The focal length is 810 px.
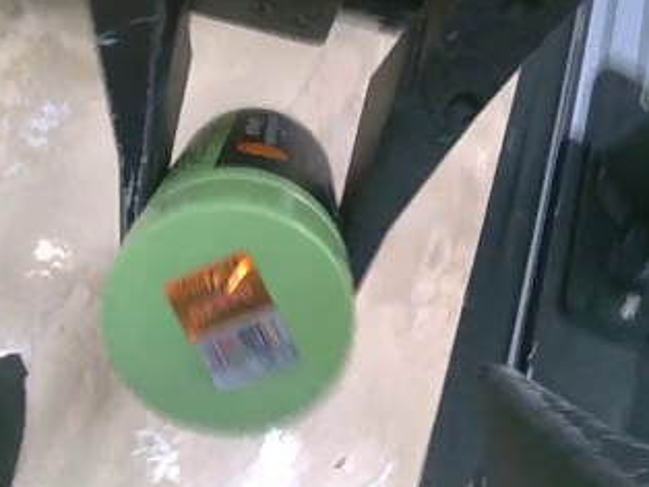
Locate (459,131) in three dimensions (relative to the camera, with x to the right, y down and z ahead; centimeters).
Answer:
(3.0, -2.5, 18.3)

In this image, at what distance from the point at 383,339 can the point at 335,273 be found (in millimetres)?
245

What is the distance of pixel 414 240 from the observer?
426 millimetres

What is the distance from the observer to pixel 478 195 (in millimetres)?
459

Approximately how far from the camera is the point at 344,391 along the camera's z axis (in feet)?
1.220

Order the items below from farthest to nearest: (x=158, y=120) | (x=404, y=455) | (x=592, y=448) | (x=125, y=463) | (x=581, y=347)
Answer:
(x=581, y=347) > (x=404, y=455) > (x=125, y=463) > (x=158, y=120) > (x=592, y=448)

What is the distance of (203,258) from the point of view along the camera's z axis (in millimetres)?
150

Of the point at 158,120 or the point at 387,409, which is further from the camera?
the point at 387,409

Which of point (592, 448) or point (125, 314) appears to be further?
point (125, 314)

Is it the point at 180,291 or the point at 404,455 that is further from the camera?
the point at 404,455

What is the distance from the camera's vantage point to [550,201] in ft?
1.562

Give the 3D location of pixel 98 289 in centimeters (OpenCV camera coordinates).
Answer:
(-9.9, 2.0, 34.8)

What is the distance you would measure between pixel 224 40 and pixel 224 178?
0.292 metres

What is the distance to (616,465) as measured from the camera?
0.097 m

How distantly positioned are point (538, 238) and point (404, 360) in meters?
0.125

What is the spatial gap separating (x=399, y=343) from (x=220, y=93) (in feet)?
0.519

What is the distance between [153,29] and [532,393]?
0.350 feet

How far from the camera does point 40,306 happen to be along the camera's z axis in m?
0.335

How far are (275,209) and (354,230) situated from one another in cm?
5.4

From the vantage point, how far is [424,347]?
0.400 m

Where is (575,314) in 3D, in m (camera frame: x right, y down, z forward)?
(0.134, 0.038, 0.435)

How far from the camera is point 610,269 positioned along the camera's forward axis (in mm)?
453

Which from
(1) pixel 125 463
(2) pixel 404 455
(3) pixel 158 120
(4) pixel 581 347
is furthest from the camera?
(4) pixel 581 347
